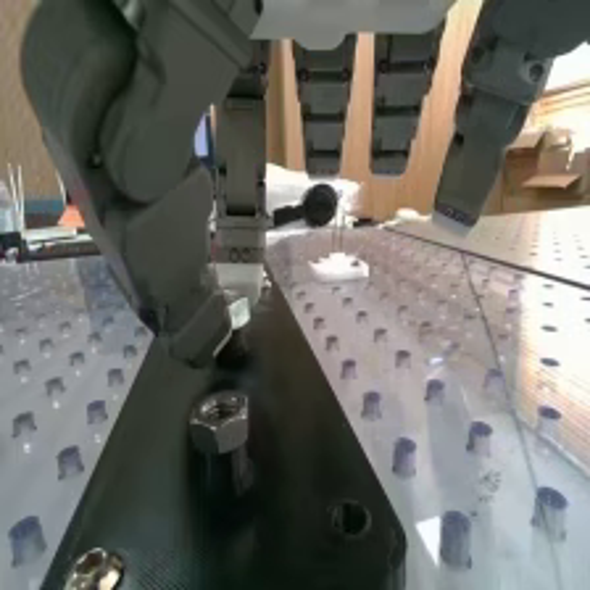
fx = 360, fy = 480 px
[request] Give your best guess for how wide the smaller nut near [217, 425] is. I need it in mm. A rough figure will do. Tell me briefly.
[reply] Around 12 mm, I'd say.
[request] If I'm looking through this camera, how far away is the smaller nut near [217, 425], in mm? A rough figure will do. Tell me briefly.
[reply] It's about 80 mm away.
